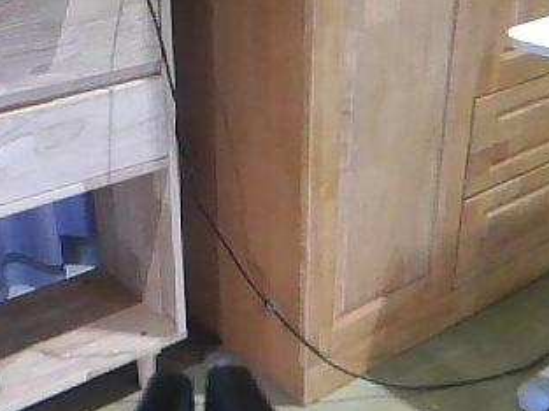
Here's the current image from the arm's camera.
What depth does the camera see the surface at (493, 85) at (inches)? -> 62.3 inches.
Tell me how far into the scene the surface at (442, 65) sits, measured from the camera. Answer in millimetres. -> 1465 millimetres.
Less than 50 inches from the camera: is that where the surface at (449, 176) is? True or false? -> False.
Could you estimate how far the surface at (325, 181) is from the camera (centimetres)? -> 137.0 centimetres.
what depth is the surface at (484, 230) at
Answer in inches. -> 68.5 inches.
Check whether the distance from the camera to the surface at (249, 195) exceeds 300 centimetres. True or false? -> False.
